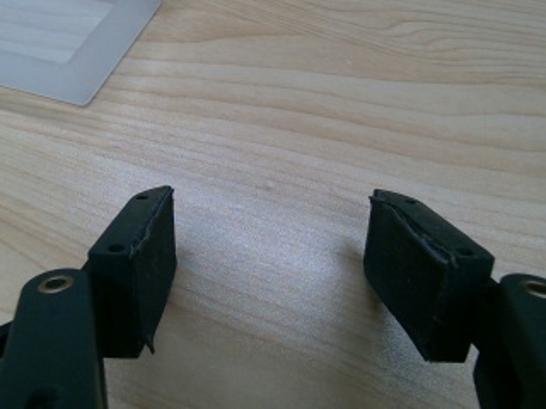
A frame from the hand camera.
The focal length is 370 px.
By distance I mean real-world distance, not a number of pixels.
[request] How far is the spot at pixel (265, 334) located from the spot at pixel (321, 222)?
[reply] about 3.8 cm
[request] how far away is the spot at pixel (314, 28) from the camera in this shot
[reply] about 16.3 cm
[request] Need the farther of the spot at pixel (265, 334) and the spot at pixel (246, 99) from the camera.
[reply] the spot at pixel (246, 99)
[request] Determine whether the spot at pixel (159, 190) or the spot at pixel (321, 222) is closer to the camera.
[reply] the spot at pixel (159, 190)
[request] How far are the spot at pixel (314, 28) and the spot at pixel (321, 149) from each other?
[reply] about 6.6 cm
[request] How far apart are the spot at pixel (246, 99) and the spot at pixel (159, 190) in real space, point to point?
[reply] about 6.4 cm
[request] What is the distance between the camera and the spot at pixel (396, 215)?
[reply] about 8.2 cm
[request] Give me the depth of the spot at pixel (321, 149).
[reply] about 13.1 cm
